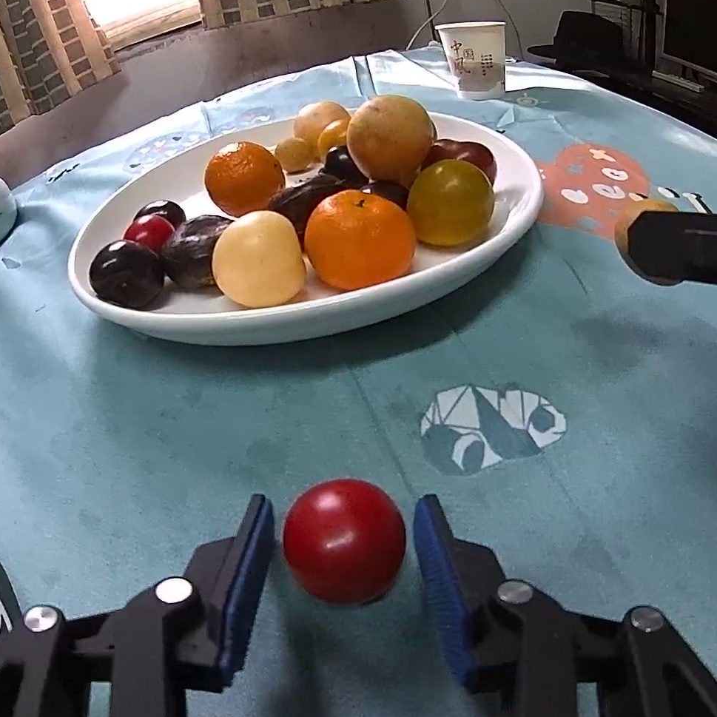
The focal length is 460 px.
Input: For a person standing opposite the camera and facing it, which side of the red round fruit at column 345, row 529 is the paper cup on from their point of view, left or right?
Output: left
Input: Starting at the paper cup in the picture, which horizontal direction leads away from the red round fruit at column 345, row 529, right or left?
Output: right
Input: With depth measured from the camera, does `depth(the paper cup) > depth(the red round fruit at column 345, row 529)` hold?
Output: yes
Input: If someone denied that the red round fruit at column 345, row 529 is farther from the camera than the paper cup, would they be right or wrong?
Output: right
